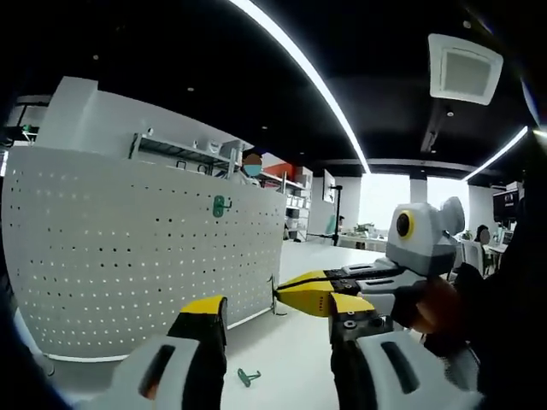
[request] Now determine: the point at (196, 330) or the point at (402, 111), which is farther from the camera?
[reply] The point at (402, 111) sits farther back.
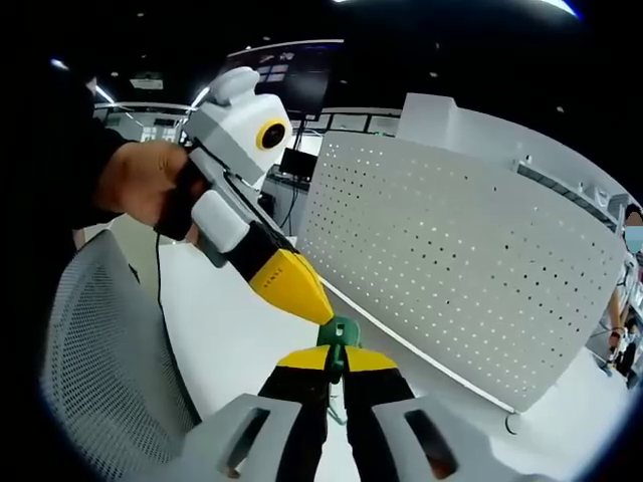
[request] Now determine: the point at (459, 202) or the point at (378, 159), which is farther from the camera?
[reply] The point at (378, 159) sits farther back.
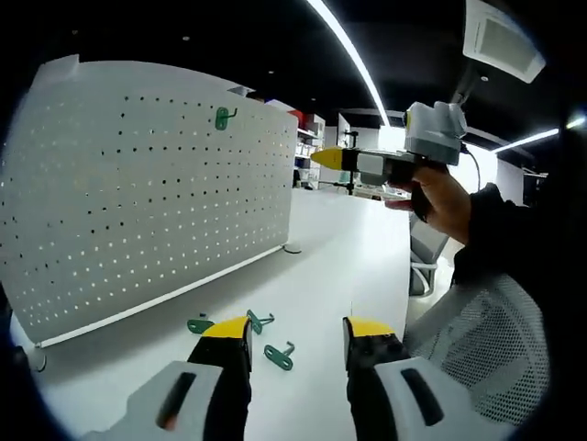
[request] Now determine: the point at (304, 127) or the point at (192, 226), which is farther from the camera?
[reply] The point at (304, 127) sits farther back.
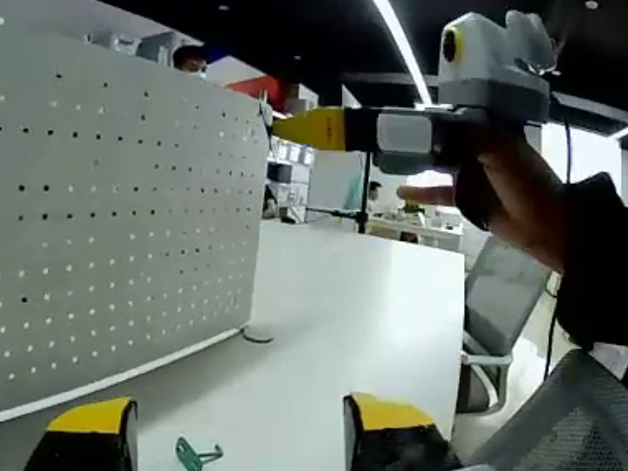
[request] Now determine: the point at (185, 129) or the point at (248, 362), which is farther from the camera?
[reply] The point at (248, 362) sits farther back.
